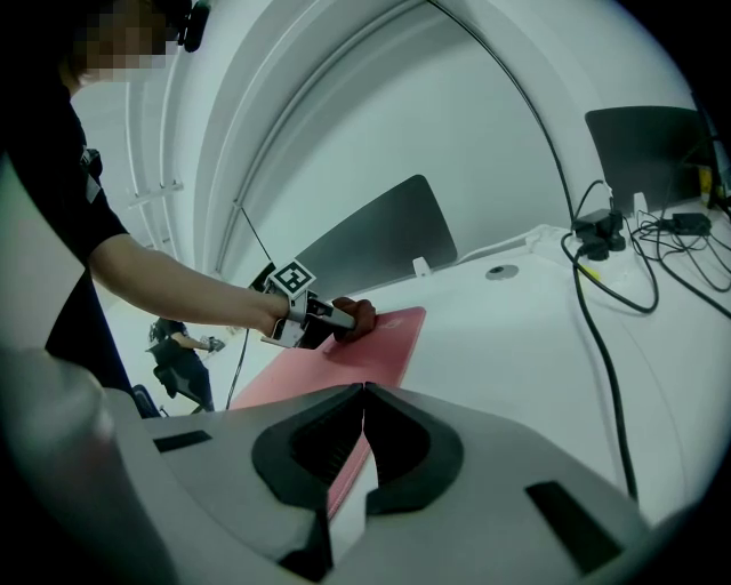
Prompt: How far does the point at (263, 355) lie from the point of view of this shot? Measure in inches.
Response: About 22.5 in

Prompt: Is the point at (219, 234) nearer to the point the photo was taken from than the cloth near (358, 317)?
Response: No

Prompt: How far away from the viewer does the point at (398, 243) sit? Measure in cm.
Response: About 46.3 cm

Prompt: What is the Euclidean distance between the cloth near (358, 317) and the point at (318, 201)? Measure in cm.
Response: About 73.2 cm

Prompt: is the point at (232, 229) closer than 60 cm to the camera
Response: No

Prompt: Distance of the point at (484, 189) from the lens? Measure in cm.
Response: About 46.3 cm

